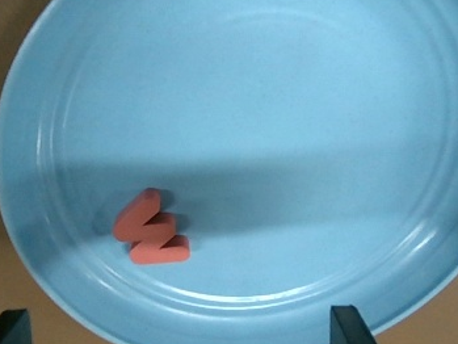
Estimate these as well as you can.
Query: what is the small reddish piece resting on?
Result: the small reddish piece is resting on the plate.
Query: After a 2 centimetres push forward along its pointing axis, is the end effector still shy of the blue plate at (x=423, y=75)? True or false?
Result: True.
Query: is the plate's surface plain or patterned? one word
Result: plain
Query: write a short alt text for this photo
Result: a small zigzag-shaped object lies on a round, light blue plate, seen from above.
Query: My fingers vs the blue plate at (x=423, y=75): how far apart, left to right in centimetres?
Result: right by 9.1
